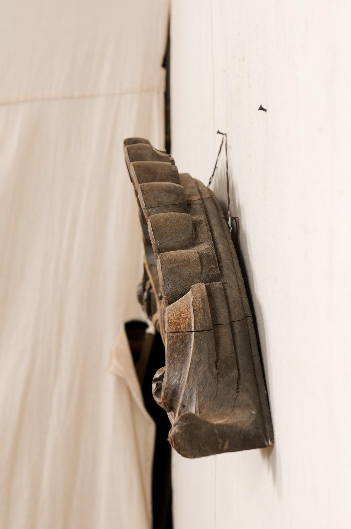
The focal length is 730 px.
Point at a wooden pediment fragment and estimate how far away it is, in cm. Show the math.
Pixel: (198, 312)
Endpoints: (145, 141), (230, 450)
Apparent size = √((230 - 145)² + (450 - 141)²) = 320 px
Physical size ≈ 39.2 cm
Distance from the camera = focal length · physical size / apparent size = 730 · 39.2 / 320 = 89.4 cm
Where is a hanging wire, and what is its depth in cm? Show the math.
Pixel: (228, 196)
Endpoints: (218, 131), (235, 247)
Apparent size = √((235 - 218)² + (247 - 131)²) = 117 px
Physical size ≈ 17.1 cm
Distance from the camera = focal length · physical size / apparent size = 730 · 17.1 / 117 = 106.7 cm
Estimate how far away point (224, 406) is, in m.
0.85
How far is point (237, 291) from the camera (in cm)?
93.2
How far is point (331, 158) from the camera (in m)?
0.65
